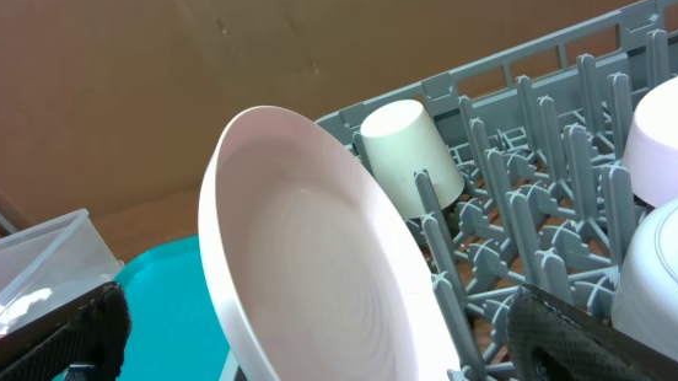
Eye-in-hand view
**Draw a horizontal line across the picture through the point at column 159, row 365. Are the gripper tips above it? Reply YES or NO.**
YES

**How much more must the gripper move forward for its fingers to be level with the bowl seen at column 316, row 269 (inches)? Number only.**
3.7

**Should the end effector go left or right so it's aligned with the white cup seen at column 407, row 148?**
right

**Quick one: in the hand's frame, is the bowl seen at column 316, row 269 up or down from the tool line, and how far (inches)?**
2.7 down

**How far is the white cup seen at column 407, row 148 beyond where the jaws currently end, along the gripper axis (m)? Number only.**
0.221

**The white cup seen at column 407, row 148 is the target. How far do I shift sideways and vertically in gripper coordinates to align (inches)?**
2.8 right and 2.1 down

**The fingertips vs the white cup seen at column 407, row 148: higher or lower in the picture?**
lower

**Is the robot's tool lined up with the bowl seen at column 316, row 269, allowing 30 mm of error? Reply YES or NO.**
NO

